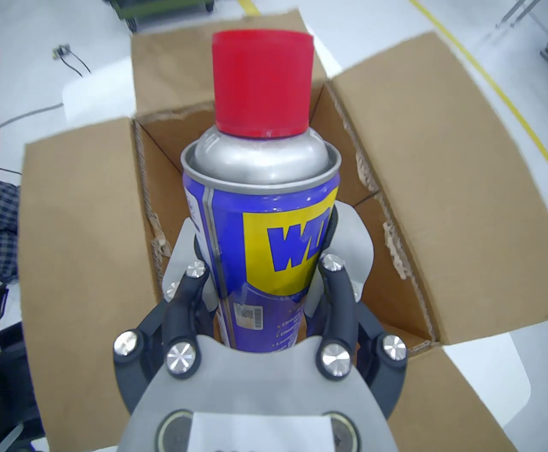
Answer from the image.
Between the can seen at (x=260, y=193) and the box seen at (x=428, y=172), which is further from where the shot was taken?
box
Nearer to camera: the point at (x=254, y=421), or the point at (x=198, y=114)?
point at (x=254, y=421)
I want to know how far the point at (x=353, y=14) is from the can seen at (x=260, y=193). I need it in cm. Just the number.
235.2
How much distance separates the camera from the point at (x=353, y=14)? I need it in cm. Just the number.
154.2
